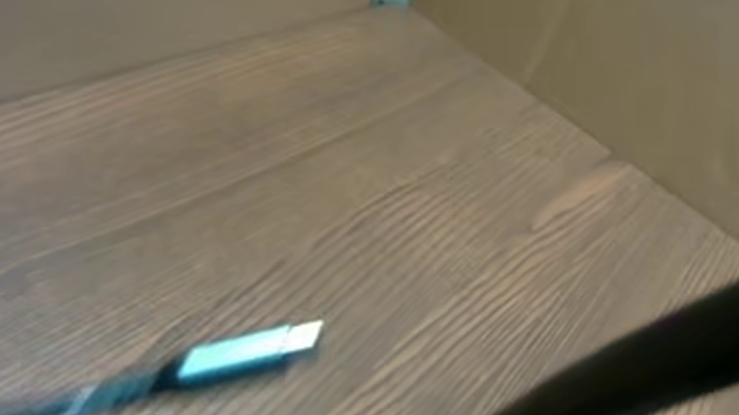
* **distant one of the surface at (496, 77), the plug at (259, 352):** The surface at (496, 77).
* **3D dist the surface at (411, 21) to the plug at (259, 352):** 616 mm.
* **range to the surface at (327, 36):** 867 mm.
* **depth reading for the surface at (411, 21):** 974 mm.
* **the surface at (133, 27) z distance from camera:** 677 mm.
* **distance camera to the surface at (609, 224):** 757 mm.
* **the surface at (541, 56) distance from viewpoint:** 908 mm.
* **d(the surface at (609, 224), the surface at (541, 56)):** 273 mm.
